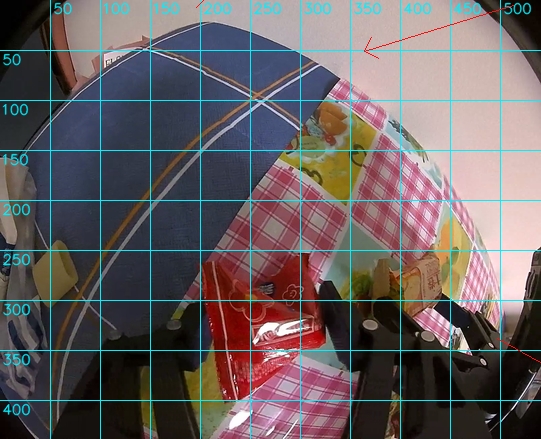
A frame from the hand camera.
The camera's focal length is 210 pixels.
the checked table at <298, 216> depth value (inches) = 6.0
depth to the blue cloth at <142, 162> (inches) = 5.1
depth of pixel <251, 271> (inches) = 5.3
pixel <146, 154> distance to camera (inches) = 5.2
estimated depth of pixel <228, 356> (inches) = 3.2
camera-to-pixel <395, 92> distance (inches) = 7.4
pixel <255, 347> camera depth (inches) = 3.2
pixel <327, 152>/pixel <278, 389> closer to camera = pixel <278, 389>
